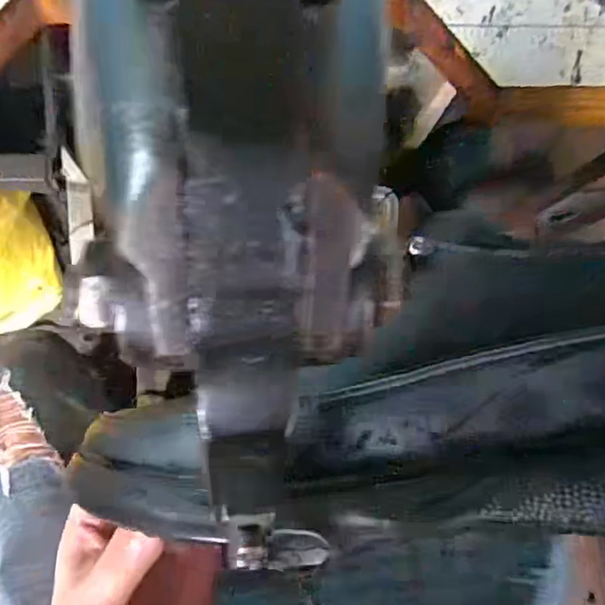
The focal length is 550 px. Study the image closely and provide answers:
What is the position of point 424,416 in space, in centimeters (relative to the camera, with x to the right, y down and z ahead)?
(3.8, 3.7, 17.0)

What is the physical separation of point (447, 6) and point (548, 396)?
1.095 feet

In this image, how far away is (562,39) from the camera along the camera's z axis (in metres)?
0.402

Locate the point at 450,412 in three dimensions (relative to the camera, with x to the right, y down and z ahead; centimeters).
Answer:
(4.6, 3.5, 16.8)

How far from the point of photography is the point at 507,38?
396 millimetres

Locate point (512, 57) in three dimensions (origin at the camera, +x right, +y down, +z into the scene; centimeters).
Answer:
(14.6, -16.9, 39.5)

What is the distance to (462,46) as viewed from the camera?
0.396 m

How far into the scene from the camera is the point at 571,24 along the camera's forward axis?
40.7 centimetres

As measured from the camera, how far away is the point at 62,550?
0.274 metres

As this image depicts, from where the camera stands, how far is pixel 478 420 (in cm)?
16.7

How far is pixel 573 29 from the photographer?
40.6cm

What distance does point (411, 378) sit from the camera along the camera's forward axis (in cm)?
17.0

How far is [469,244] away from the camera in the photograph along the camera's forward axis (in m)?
0.193

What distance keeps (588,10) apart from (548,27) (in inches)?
1.41
